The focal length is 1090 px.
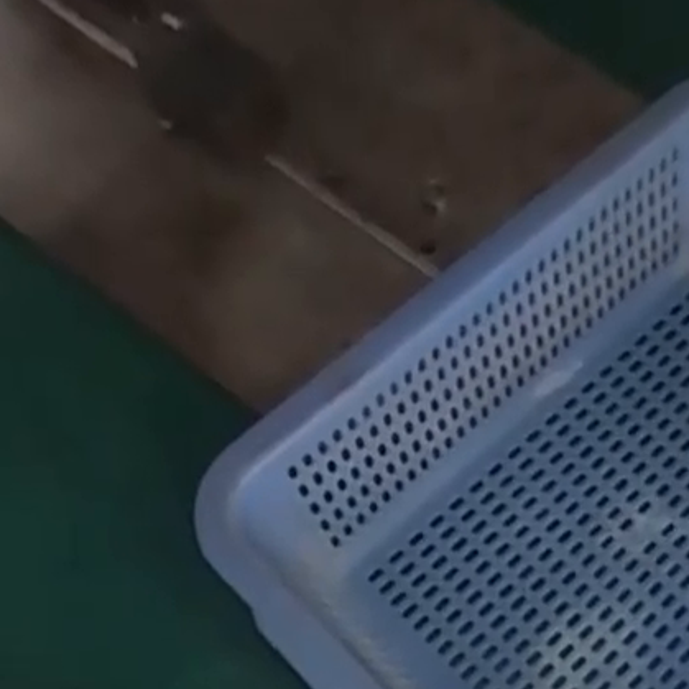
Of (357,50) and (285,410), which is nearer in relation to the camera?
(285,410)

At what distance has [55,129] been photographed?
0.571m

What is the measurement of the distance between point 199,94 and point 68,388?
0.500ft

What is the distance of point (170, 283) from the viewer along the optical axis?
21.19 inches

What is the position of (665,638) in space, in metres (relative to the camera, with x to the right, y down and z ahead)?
(0.136, 0.125, 0.444)

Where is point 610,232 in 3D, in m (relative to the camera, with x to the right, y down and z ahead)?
(0.115, -0.049, 0.472)

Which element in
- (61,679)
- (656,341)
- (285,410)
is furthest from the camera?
(656,341)

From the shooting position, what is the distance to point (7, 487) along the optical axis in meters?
0.513

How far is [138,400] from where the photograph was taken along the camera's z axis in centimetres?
51.6

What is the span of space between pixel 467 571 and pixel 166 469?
138 mm

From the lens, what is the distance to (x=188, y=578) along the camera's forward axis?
1.540ft

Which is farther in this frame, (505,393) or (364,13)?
(364,13)

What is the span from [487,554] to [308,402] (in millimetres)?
118

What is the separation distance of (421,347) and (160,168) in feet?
0.624

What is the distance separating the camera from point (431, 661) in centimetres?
45.0

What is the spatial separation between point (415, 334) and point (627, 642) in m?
0.161

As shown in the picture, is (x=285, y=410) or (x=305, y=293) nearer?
(x=285, y=410)

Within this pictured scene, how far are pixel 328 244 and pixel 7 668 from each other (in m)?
0.230

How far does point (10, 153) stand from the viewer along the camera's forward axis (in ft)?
1.870

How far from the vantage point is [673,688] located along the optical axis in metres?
0.435

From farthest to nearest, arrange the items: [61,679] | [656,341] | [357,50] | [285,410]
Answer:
[357,50]
[656,341]
[61,679]
[285,410]

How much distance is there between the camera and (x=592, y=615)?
17.86 inches

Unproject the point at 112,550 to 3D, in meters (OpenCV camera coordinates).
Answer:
(-0.098, 0.089, 0.480)
